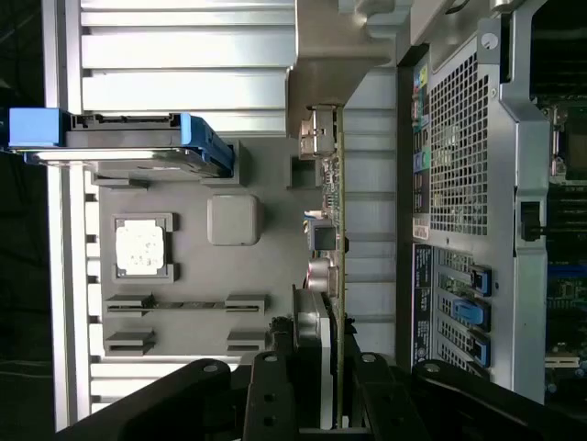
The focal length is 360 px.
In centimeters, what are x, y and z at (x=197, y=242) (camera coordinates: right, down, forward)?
(-9.0, 1.6, 34.3)

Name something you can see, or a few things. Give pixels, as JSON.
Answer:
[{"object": "gpu", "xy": [336, 231]}]

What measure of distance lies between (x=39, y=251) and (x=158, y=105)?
1092 mm

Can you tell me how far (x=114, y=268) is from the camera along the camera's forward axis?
33.1 cm

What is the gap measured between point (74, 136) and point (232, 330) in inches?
8.70

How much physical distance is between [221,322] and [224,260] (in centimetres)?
5.9

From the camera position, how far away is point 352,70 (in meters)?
0.10

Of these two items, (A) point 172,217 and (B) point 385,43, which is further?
(A) point 172,217

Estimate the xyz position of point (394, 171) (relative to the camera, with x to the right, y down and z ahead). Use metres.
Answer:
(0.097, -0.051, 0.344)

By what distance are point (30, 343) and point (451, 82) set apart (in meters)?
1.45

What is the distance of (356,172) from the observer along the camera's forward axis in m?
0.34

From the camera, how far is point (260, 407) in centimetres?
8.0

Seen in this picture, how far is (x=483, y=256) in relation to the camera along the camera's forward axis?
20.9cm

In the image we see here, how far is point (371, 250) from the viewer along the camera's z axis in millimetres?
348

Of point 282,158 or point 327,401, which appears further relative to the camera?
point 282,158

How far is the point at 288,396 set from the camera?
8.6 cm

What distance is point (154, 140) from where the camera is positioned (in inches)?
7.58

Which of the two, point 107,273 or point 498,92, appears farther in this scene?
point 107,273
